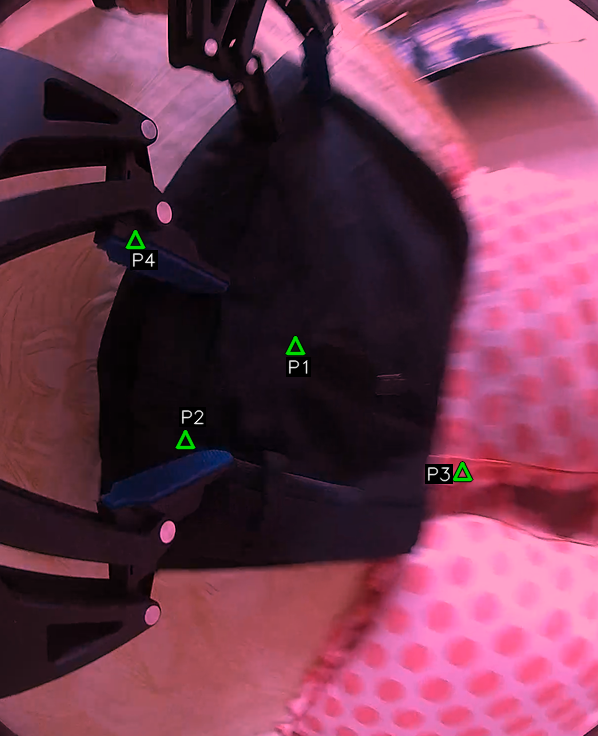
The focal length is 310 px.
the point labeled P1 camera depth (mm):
140
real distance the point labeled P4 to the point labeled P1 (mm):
89
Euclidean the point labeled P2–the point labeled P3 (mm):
236
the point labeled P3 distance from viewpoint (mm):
236
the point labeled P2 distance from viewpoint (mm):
113
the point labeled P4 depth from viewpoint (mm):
63
